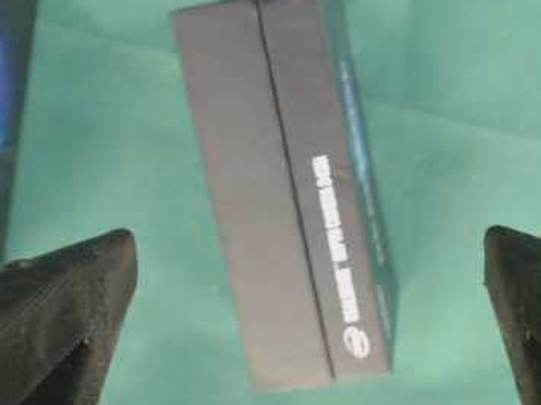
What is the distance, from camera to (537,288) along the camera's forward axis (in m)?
0.131

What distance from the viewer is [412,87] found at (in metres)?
0.421

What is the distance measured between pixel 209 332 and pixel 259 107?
0.150m

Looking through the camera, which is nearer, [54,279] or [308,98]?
[54,279]

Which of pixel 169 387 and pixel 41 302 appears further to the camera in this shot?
pixel 169 387

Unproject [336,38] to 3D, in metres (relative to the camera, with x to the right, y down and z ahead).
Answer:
(0.024, -0.061, 0.368)

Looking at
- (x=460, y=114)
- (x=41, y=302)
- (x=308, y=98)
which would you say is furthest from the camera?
(x=460, y=114)

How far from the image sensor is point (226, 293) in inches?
17.70

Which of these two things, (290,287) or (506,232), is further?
(290,287)

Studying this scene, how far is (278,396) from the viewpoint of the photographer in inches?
18.01

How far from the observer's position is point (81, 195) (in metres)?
0.448

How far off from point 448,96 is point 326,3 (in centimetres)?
9.1

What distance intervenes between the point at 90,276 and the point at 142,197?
1.015ft

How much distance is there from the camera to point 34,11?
42.8 centimetres

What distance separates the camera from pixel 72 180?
44.7 centimetres

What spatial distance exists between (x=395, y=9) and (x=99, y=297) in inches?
11.73

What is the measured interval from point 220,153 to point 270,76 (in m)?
0.032

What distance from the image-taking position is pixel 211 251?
44.6 centimetres

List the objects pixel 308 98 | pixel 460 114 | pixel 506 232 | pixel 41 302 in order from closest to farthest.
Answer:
pixel 41 302
pixel 506 232
pixel 308 98
pixel 460 114

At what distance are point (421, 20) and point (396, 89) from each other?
0.030 metres

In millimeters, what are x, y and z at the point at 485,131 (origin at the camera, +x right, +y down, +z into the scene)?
(92, -30, 420)

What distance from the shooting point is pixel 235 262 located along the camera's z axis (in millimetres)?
352

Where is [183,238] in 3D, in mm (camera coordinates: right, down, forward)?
(-39, 16, 447)
